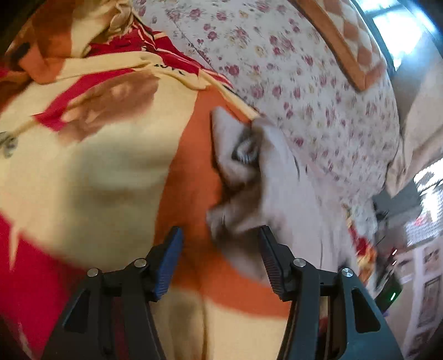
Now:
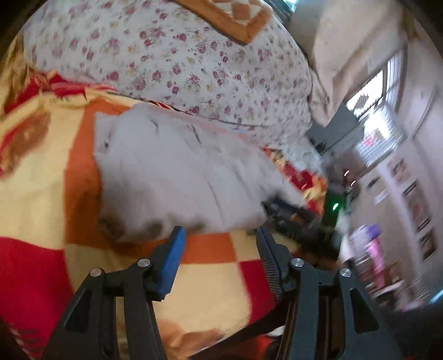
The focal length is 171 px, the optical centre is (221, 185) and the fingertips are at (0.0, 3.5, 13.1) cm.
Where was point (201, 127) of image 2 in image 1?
[311, 169]
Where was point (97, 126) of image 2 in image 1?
[222, 125]
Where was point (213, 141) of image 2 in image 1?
[318, 187]
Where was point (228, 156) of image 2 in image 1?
[327, 207]
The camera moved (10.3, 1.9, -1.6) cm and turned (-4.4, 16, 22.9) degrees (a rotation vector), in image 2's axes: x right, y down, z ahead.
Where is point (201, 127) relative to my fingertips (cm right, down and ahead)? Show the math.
Same point in image 1: (311, 169)
Lens distortion: too large to triangulate
Depth by eye ≈ 34.0 cm
Right of the camera ≈ -4.3 cm
Down from the camera ≈ -12.1 cm
Offset = (right, down, depth) − fingertips = (-4.3, -12.1, 34.0) − (0.0, 3.5, 13.1) = (-4.3, -15.6, 20.9) cm
Is that point where the fingertips would close? no
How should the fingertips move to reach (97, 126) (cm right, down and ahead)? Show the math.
Same point in image 1: (222, 125)
Lens distortion: too large to triangulate
Depth by eye ≈ 17.3 cm
Right of the camera ≈ -16.7 cm
Down from the camera ≈ -7.8 cm
Offset = (right, down, depth) − fingertips = (-16.7, -7.8, 17.3) − (0.0, 3.5, 13.1) = (-16.7, -11.3, 4.2) cm
Is that point where the fingertips would close? no
